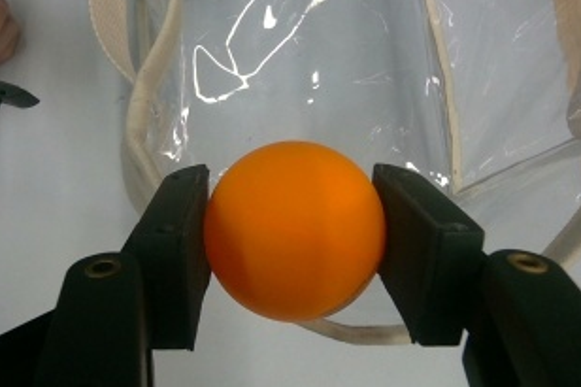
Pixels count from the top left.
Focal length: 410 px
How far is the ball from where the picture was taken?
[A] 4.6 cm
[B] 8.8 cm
[B]
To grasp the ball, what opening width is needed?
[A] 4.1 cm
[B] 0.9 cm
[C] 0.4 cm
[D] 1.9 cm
[A]
